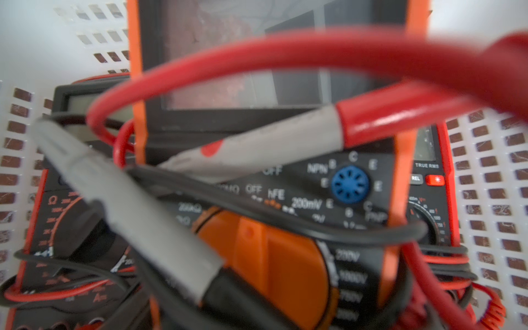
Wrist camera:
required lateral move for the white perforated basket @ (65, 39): left
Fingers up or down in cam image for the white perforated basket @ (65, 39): up
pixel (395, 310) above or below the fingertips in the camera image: below
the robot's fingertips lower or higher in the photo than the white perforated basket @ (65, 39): lower
